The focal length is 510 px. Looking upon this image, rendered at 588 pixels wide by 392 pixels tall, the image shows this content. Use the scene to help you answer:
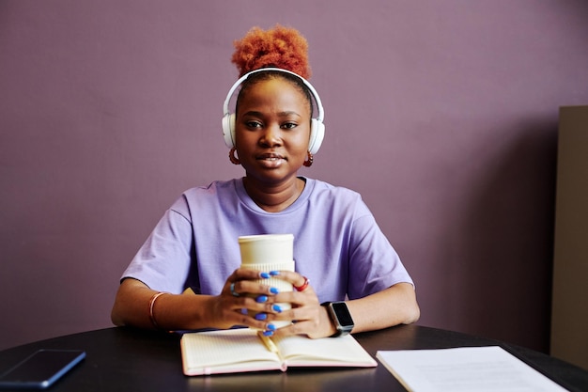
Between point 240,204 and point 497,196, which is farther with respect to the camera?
point 497,196

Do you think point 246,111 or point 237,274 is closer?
point 237,274

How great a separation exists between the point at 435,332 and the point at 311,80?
4.16 feet

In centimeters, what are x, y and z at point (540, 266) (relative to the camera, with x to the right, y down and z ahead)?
(106, 30, 217)

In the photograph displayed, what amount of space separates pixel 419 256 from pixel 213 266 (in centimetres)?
107

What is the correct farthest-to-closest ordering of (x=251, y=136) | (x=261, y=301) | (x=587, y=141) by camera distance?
(x=587, y=141) → (x=251, y=136) → (x=261, y=301)

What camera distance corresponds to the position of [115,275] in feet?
6.65

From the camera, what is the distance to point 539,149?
215 cm

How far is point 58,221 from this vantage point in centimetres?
199

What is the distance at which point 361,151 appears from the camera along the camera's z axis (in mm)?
2090

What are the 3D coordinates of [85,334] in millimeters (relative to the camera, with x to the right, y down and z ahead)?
(-436, 288, 1057)

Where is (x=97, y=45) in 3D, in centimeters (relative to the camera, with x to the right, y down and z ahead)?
(-77, -59, 198)

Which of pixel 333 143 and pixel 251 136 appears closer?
pixel 251 136

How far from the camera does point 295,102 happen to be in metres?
1.32

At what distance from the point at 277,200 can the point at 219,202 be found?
162mm

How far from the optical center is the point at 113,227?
2012 mm

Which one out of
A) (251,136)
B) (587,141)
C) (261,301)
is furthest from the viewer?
(587,141)

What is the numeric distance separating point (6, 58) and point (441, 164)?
1.78 m

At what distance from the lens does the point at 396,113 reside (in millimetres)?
2096

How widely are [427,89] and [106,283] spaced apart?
153 cm

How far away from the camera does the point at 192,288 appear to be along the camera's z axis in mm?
1419

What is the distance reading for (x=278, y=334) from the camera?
923mm

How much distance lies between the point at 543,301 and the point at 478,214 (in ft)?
1.57
